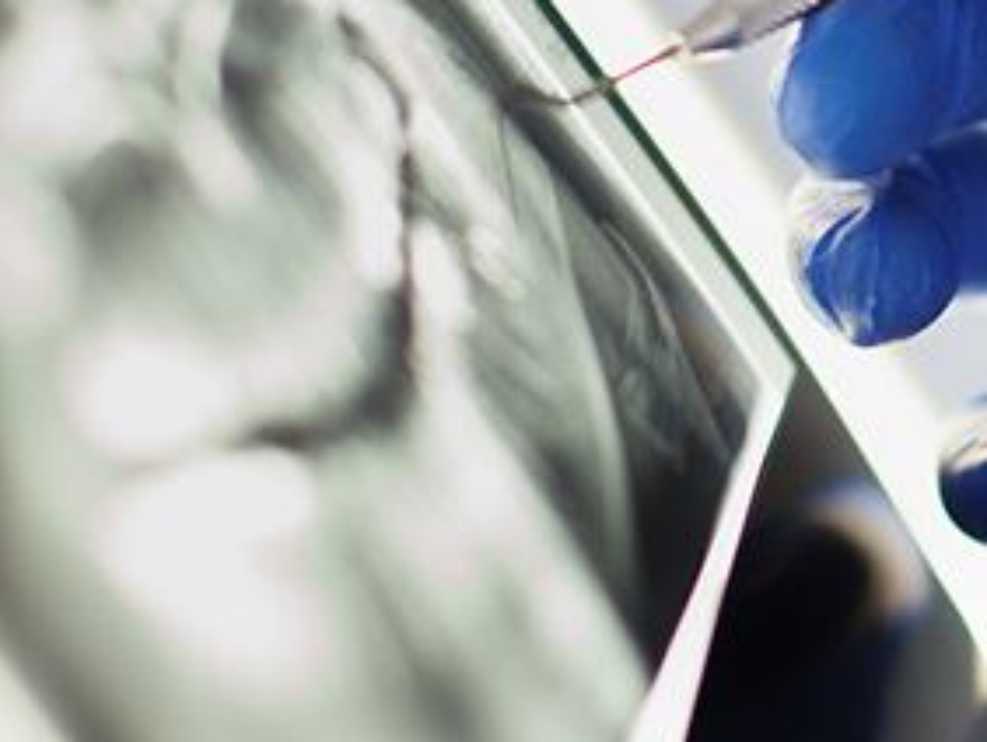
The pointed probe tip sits 315mm from the camera.
